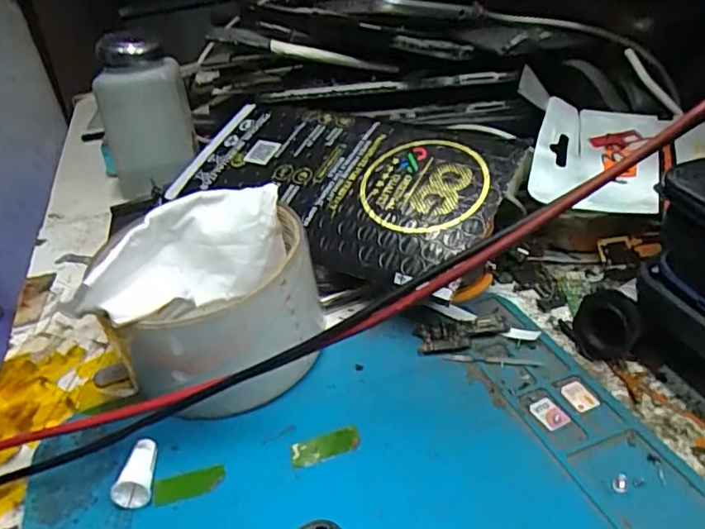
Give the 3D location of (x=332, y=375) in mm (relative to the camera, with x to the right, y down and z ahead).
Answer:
(-8, 44, 224)

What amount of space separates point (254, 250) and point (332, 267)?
3.6 centimetres

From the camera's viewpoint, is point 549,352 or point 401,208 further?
point 401,208

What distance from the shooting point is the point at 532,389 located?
0.21 m

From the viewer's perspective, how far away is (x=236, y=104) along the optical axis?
0.40 m

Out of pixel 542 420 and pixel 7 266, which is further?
pixel 7 266

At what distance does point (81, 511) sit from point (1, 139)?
132.8 centimetres

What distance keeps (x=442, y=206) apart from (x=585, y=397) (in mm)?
93

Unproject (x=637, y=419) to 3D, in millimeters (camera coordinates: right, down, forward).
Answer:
(98, 53, 193)

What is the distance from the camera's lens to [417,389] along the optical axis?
0.706 feet

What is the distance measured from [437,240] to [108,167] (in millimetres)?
328

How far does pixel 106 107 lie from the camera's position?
383mm

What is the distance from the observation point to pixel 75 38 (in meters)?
1.00

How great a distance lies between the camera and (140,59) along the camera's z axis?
14.83 inches

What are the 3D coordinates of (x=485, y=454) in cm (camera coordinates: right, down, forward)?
(4.4, 6.3, 18.7)

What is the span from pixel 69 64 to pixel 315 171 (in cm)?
100.9

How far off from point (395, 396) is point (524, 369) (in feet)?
0.17

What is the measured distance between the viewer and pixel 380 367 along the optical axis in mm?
226

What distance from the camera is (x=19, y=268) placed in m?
1.36

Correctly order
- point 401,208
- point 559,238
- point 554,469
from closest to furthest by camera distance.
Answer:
point 554,469, point 401,208, point 559,238

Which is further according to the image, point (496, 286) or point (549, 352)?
point (496, 286)

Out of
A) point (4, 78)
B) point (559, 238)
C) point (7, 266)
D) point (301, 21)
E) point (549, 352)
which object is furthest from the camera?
point (7, 266)

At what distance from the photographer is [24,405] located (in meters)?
0.23
